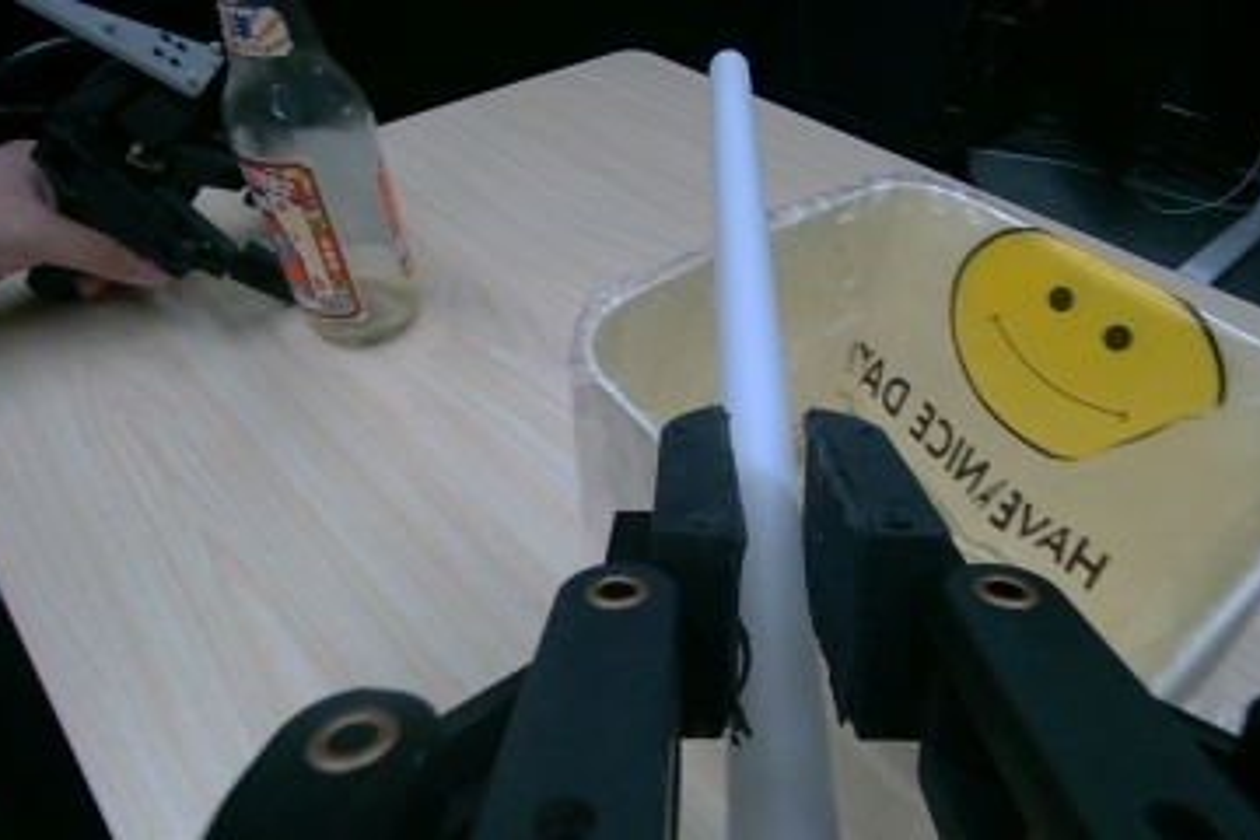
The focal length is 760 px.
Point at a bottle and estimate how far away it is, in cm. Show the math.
Location: (295, 106)
Edges: (249, 189), (379, 145)
Apparent size = sqrt((379 - 249)**2 + (189 - 145)**2) = 137 px
True size ~ 6.1 cm
Depth = focal length * true size / apparent size = 760 * 6.1 / 137 = 33.8 cm
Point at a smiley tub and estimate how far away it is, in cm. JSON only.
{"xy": [1125, 446], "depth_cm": 23.3}
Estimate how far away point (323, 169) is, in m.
0.35
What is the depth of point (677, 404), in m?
0.24
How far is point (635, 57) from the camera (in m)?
0.73
